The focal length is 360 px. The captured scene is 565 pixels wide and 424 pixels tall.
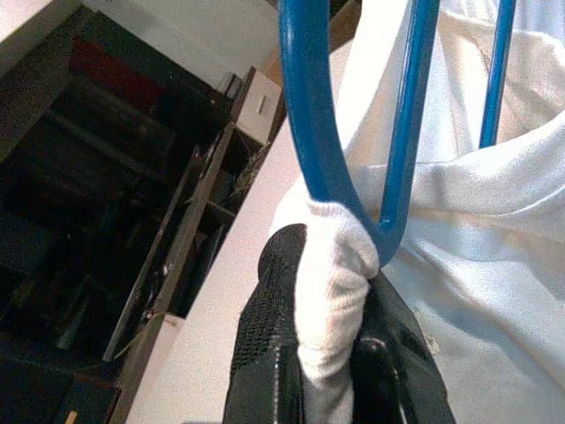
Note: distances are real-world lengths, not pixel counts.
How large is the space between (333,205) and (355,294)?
16mm

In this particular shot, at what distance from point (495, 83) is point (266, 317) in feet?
0.41

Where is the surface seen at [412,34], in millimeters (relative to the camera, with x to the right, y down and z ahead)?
(34, -47, 94)

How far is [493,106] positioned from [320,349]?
0.11m

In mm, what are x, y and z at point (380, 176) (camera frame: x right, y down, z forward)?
(25, -10, 93)

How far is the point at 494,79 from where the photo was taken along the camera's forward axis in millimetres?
133

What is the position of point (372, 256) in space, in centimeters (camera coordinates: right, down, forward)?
(1.6, 0.8, 6.6)

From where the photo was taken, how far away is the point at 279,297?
0.06 m

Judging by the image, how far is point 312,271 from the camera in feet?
0.20

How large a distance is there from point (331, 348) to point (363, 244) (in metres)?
0.02

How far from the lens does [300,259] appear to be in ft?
0.21

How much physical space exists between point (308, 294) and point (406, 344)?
19 millimetres

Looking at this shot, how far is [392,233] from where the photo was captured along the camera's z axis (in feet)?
0.28

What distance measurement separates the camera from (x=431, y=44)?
0.309 ft

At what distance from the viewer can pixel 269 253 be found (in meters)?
0.07

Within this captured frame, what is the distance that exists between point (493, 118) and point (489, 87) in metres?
0.02

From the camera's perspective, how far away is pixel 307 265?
62 mm

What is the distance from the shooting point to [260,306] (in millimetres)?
65
